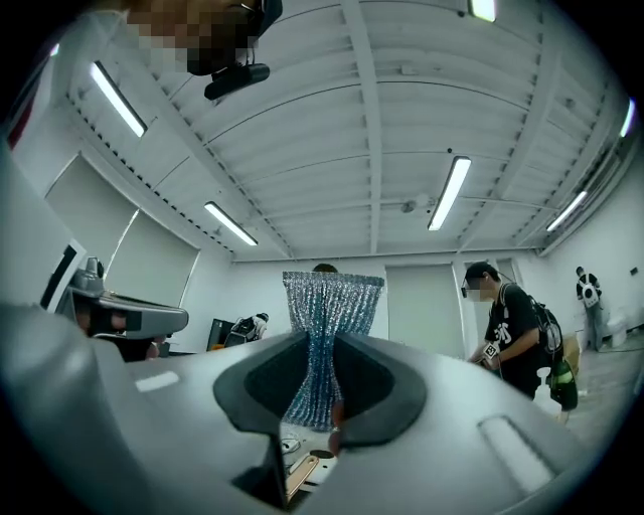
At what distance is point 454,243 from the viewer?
8.245ft

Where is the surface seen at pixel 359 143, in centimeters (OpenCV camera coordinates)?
(37.7, -115.5, 128.8)

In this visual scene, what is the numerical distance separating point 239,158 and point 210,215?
5.233 ft

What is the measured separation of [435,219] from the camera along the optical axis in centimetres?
169.2

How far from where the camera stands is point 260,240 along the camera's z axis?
322.3 centimetres

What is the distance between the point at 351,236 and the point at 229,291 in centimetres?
332.4

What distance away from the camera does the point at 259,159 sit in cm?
150.0

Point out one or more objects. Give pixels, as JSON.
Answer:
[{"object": "silvery scrubber", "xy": [327, 303]}]

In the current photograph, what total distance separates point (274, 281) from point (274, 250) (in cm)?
73.5

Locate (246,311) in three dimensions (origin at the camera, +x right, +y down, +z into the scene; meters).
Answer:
(-1.777, 1.241, 3.227)

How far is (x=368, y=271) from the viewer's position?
9.722 feet

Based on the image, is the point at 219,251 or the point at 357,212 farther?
the point at 219,251

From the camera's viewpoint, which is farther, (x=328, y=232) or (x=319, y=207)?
(x=328, y=232)

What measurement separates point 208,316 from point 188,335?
674 millimetres

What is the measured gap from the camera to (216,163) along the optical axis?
148.2cm

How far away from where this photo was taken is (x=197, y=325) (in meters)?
2.777

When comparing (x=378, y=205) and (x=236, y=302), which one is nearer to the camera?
(x=378, y=205)

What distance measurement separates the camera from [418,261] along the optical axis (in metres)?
2.805
